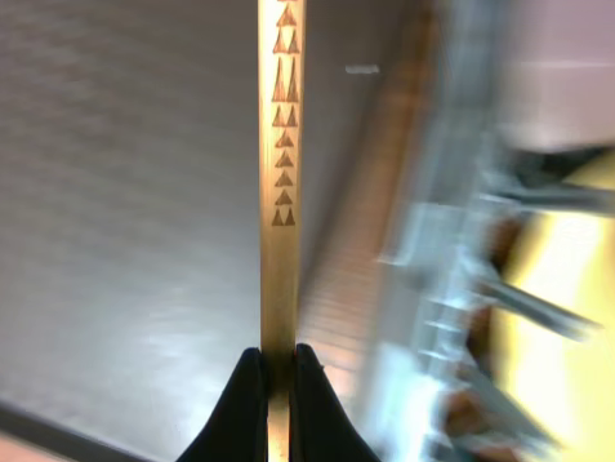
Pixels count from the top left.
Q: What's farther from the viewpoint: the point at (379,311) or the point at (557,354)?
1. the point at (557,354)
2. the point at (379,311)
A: 2. the point at (379,311)
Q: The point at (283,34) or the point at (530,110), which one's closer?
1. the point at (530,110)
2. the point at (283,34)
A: 2. the point at (283,34)
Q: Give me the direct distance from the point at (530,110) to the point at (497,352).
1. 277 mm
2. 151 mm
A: 2. 151 mm
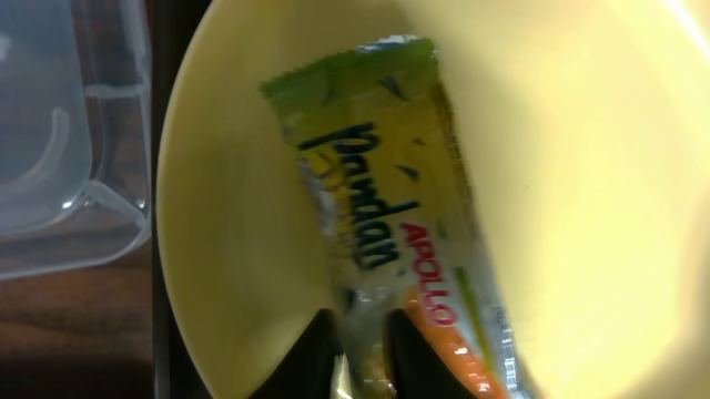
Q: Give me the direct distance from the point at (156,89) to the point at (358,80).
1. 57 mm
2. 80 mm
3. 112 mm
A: 1. 57 mm
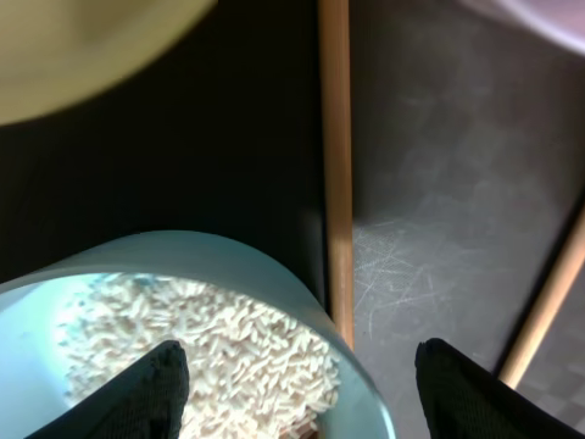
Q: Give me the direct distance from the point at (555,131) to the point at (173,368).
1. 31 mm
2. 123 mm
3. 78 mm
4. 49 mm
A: 2. 123 mm
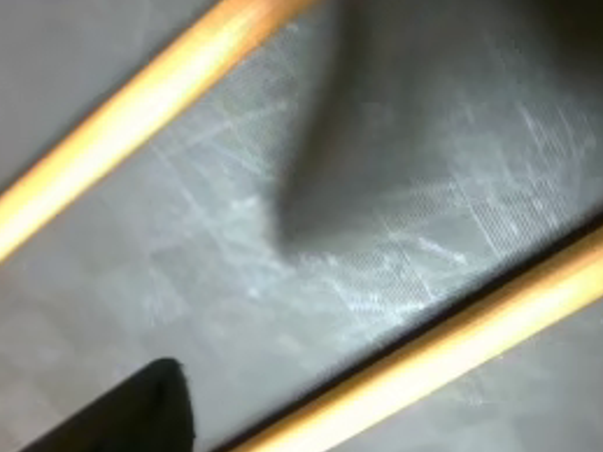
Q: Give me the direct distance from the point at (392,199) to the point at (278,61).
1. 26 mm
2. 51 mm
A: 1. 26 mm
